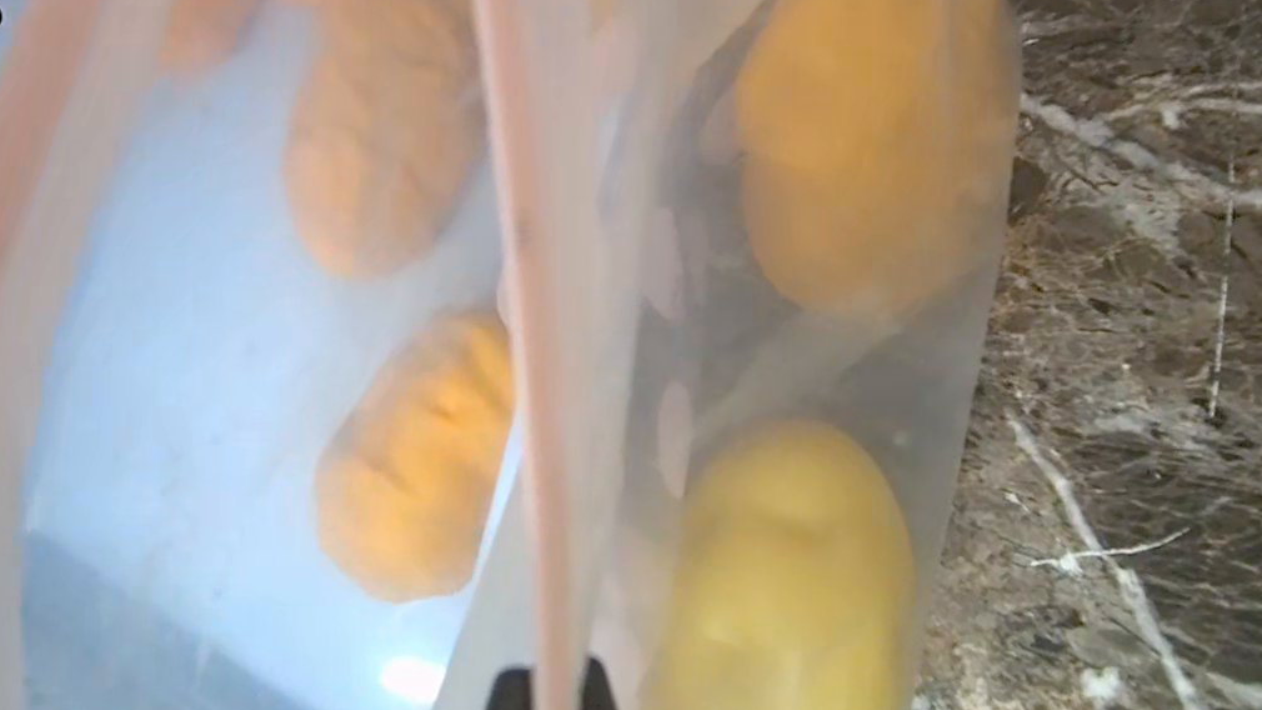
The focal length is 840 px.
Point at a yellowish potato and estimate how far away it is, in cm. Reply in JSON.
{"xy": [415, 451], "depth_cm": 23.7}
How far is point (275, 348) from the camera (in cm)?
31.1
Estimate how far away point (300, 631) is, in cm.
29.6
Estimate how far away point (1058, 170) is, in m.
0.222
